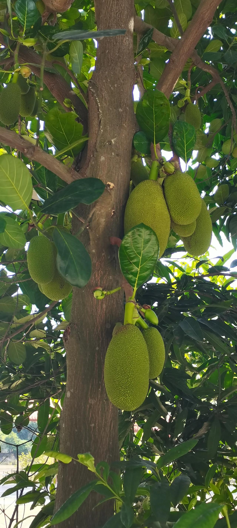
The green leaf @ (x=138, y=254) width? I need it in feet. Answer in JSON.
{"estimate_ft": 0.4}
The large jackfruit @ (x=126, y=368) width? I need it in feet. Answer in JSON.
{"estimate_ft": 0.4}
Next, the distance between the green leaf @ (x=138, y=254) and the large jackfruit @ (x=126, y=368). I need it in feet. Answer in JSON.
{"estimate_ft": 1.0}
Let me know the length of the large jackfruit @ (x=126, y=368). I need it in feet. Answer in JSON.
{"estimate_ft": 0.8}
